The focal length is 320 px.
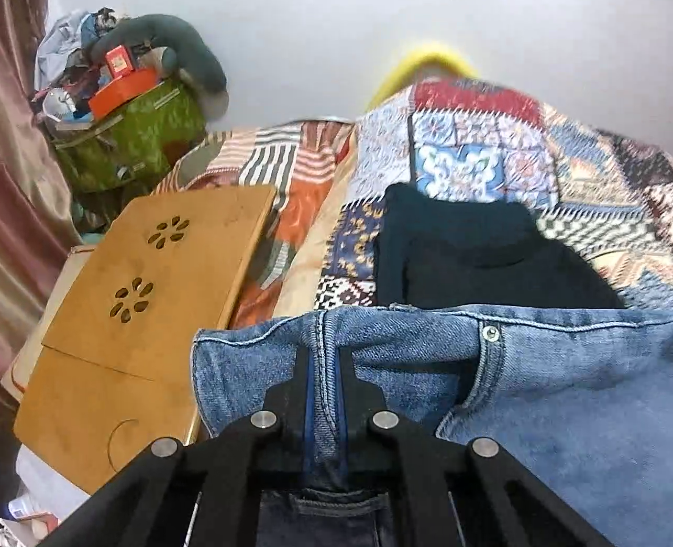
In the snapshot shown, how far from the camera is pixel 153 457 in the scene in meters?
0.055

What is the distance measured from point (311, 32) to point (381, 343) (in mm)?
1244

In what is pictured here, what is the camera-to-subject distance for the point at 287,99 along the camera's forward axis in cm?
118.3

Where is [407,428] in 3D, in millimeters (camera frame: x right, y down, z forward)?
(17, 37, 70)

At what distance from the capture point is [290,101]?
1.186 meters

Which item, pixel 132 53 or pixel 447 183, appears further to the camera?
pixel 132 53

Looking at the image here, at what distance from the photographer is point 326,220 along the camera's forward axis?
435mm

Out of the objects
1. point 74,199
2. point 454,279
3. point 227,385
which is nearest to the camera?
point 227,385

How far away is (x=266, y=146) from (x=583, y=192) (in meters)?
0.622

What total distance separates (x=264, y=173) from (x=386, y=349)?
563mm

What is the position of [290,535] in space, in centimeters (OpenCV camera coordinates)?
(-1.8, 10.8, 10.0)

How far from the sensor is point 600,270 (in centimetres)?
25.9

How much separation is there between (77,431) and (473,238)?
0.500 metres

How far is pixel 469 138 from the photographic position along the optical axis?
40.6 centimetres

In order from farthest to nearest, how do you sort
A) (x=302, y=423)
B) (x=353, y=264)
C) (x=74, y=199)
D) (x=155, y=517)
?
(x=74, y=199) > (x=353, y=264) > (x=302, y=423) > (x=155, y=517)

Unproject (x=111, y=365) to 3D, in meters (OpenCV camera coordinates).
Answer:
(-0.271, 0.111, 0.309)

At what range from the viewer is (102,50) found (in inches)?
29.38

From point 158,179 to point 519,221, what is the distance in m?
1.134

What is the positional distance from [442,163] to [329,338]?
36.1cm

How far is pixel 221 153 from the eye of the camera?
666mm

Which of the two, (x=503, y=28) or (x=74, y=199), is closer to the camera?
(x=503, y=28)

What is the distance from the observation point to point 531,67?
903mm
